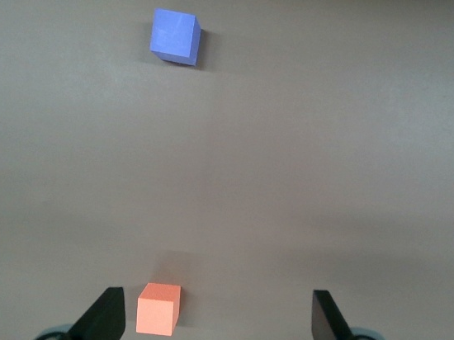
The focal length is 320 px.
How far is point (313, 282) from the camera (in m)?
0.58
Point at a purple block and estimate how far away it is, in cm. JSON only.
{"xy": [174, 35], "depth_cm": 46.1}
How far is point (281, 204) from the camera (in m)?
0.56
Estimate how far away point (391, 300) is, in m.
0.59
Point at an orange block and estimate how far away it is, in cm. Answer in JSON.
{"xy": [158, 309], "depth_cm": 53.0}
